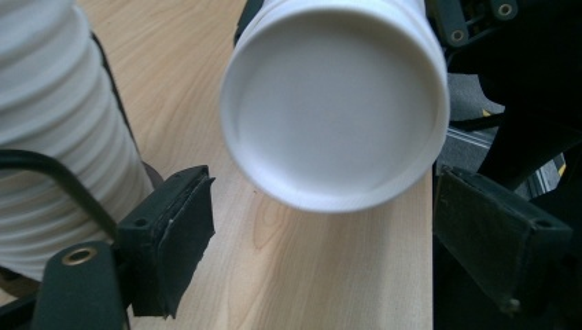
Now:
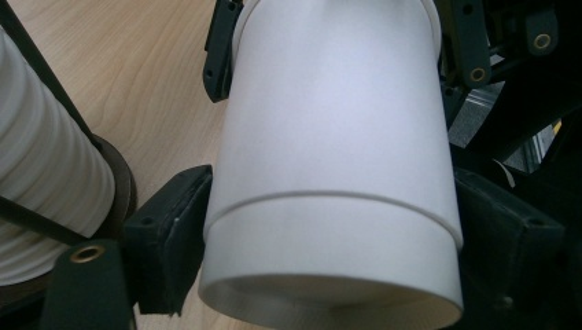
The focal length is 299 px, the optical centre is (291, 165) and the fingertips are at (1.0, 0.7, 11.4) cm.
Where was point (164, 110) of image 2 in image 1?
[197, 142]
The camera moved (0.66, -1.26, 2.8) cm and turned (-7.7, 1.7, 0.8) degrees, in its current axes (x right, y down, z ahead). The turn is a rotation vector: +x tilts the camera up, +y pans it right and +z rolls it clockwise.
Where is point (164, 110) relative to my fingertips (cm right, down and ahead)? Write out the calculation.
Match in image 1: (197, 142)
Lens distortion: small
Without the rotation = (197, 142) rotated by (7.7, -1.7, -0.8) degrees = (185, 102)
Parallax in x = 185 - 164 = 21 px
Pixels from centre = 185 - 291 = -106 px
Depth = (focal length * move right - pixels from centre * move ahead) / parallax = (299 * 0.66 - (-106) * 2.8) / 21 = (197.34 - (-296.8)) / 21 = 494.14 / 21 = 23.5 cm
Right of the camera = (x - centre x) * depth / focal length = (164 - 291) * 23.5 / 299 = -10.0 cm
Down from the camera = (y - centre y) * depth / focal length = (110 - 165) * 23.5 / 299 = -4.3 cm
From the fingertips = (right, down, depth) - fingertips = (-10.0, -4.3, 23.5) - (1.0, 0.7, 11.4) = (-11.0, -5.0, 12.1) cm
Would closing now pinch that exact spot? no
